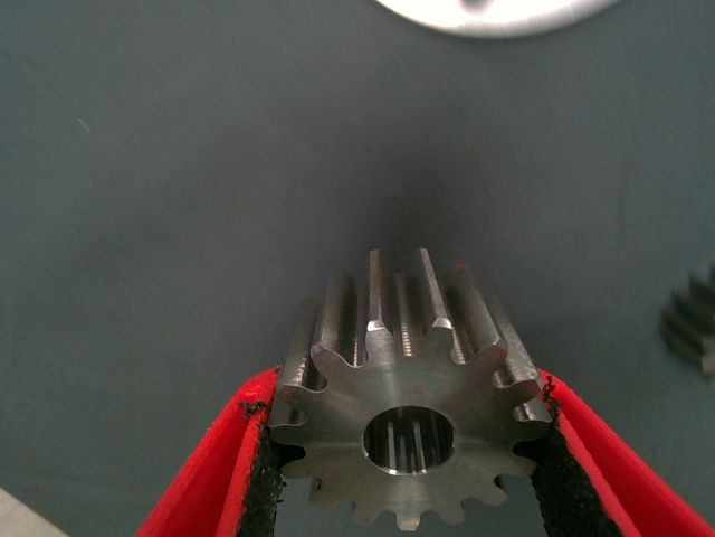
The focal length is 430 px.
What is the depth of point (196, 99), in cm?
14.5
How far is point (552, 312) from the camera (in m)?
0.172
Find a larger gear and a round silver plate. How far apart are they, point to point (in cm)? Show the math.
Larger gear: pixel (408, 399), depth ~ 7.2 cm
Round silver plate: pixel (465, 17), depth ~ 13.1 cm
Gap in the image plane ~ 10.1 cm
Depth gap = 13.1 - 7.2 = 5.9 cm
Straight-line distance = sqrt(gap in the image plane**2 + depth gap**2) = sqrt(10.1**2 + 5.9**2) = 11.7 cm
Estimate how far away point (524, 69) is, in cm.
14.0
